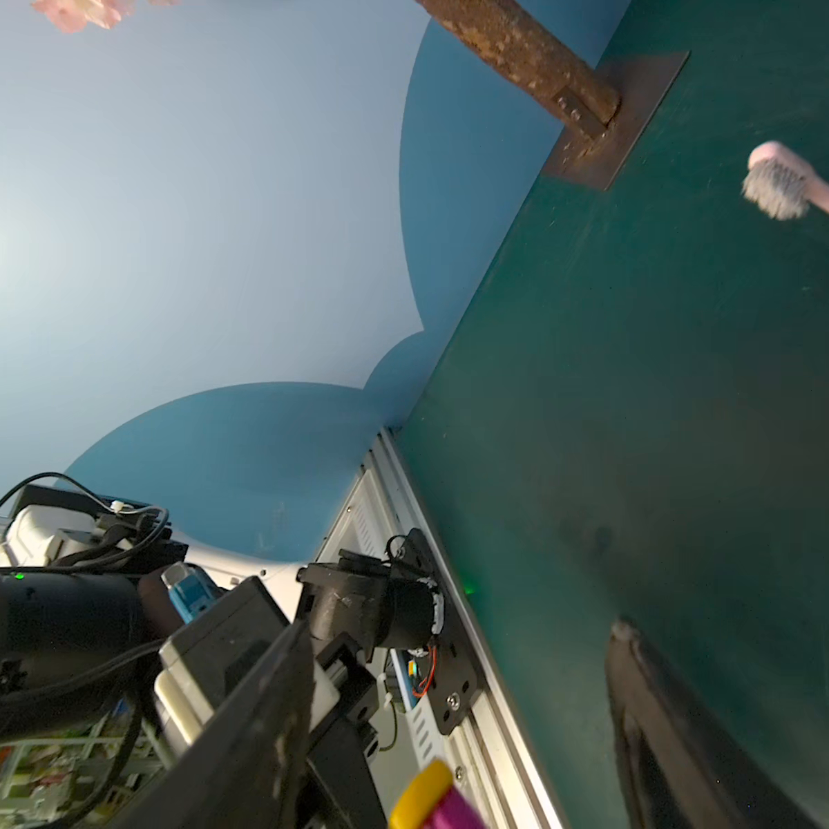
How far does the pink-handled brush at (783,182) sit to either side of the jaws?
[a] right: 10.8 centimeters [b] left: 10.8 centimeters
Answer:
a
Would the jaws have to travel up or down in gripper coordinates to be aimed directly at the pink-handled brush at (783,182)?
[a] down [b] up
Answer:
b
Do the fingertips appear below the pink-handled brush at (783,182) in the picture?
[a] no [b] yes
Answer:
b
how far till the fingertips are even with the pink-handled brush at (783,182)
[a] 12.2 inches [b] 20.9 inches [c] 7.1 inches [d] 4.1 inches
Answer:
d
